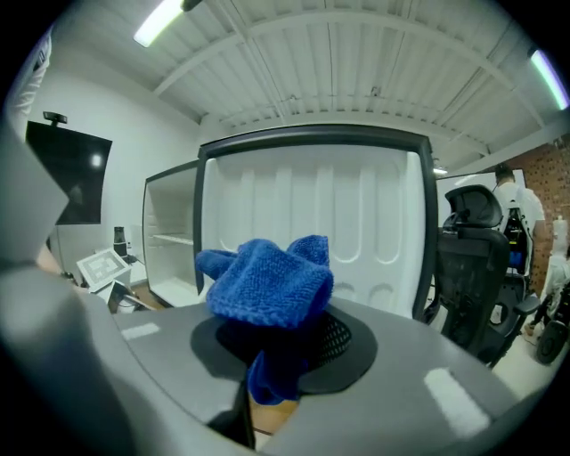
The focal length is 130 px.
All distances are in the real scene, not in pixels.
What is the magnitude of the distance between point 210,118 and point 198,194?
267.8 centimetres

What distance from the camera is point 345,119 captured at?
5.597 ft

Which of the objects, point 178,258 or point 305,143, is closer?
point 305,143

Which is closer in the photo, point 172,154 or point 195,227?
point 195,227

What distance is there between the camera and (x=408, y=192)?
14.9 centimetres

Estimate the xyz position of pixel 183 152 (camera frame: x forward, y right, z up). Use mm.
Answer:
(1617, -1602, 1116)

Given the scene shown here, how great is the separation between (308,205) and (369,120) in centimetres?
247.9

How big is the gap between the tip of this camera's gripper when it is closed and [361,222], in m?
0.144

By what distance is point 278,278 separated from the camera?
0.065 metres

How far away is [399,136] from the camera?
5.34 inches

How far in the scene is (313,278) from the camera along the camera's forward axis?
0.065 meters

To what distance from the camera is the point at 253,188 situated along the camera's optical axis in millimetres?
206

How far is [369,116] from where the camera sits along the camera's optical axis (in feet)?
5.182

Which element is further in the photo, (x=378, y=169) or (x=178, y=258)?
(x=178, y=258)

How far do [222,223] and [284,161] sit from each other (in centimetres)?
14.6

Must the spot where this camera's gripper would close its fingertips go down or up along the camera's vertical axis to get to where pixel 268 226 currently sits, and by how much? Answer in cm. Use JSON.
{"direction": "up", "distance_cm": 5.1}

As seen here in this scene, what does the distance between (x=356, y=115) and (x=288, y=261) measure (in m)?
2.599

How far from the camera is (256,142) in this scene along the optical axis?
0.191m

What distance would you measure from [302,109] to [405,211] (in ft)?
8.066

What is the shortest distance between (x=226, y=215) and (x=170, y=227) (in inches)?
18.59

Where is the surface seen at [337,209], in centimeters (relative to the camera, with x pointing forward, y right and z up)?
(18.3, 7.0, 2.2)

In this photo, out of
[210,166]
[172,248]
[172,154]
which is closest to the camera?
[210,166]

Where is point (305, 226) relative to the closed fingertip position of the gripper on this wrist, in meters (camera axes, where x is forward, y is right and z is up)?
(0.085, 0.034, 0.051)

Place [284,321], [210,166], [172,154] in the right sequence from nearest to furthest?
1. [284,321]
2. [210,166]
3. [172,154]

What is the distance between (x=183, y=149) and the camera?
161.6 cm

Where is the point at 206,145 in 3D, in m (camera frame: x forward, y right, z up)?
(0.213, -0.155, 0.153)

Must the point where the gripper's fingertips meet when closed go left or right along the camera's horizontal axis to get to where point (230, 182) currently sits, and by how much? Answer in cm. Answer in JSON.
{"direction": "left", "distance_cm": 9.1}
